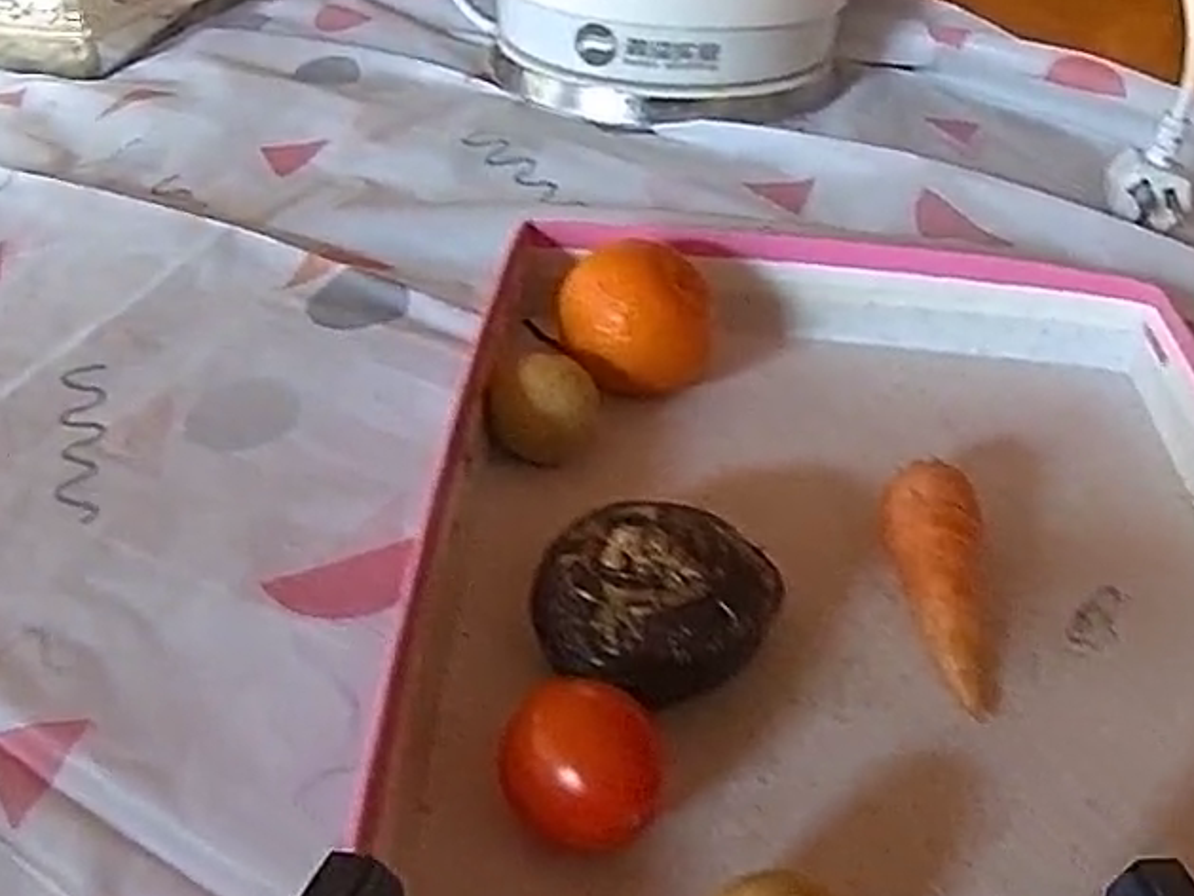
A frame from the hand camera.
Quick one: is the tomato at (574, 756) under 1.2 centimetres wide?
no
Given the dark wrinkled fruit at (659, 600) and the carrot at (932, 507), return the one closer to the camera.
dark wrinkled fruit
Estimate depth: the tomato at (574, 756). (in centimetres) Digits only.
18.4
